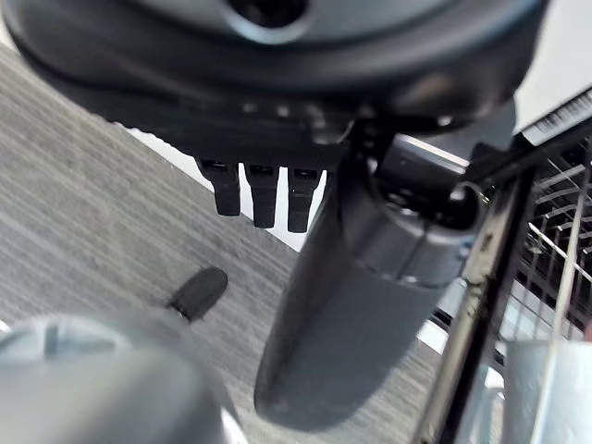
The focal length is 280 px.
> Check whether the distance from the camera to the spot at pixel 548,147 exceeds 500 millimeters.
No.
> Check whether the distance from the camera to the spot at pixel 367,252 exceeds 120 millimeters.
No.
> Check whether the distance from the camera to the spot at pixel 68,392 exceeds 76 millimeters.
Yes.
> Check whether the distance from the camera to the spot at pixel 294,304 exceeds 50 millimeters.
Yes.
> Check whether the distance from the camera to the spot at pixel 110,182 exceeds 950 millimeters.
No.
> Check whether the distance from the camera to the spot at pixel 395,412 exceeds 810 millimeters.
No.
